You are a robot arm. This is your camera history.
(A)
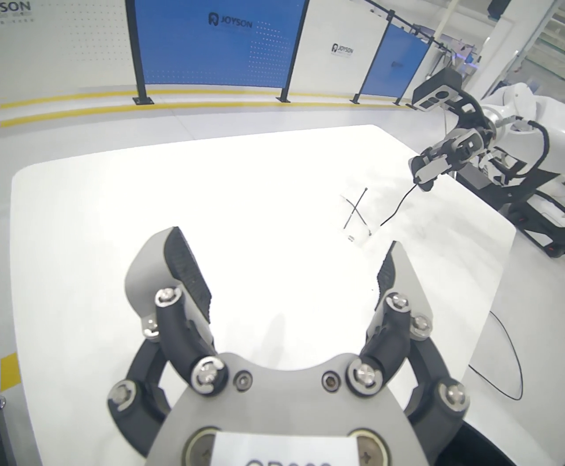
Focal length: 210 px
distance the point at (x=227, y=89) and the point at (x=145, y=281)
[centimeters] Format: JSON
{"result_cm": 252.3}

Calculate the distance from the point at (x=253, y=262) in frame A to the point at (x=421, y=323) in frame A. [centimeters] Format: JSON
{"result_cm": 23.2}

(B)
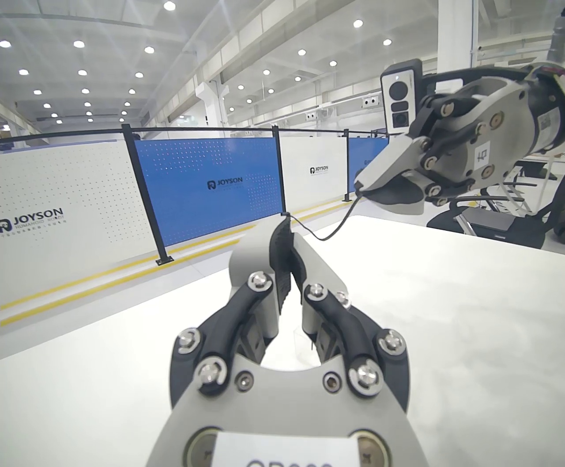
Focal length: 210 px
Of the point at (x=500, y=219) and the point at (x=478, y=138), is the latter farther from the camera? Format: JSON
{"result": false}

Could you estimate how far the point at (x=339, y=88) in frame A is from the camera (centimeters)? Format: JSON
{"result_cm": 277.6}

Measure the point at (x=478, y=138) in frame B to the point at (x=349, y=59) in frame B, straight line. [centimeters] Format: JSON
{"result_cm": 631.4}

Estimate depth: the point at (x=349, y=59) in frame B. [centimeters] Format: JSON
{"result_cm": 481.9}

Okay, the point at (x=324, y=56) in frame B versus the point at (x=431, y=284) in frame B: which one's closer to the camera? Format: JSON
{"result": "point at (x=431, y=284) in frame B"}

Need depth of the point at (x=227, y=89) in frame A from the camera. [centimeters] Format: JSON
{"result_cm": 206.6}

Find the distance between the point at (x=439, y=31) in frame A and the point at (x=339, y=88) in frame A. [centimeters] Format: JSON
{"result_cm": 259.8}

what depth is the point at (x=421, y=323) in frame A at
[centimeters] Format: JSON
{"result_cm": 8.1}

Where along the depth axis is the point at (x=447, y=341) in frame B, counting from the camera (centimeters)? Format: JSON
{"result_cm": 26.9}

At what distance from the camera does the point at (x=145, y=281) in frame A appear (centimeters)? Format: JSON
{"result_cm": 7.7}

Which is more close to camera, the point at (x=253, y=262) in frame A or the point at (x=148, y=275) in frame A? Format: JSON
{"result": "point at (x=148, y=275) in frame A"}

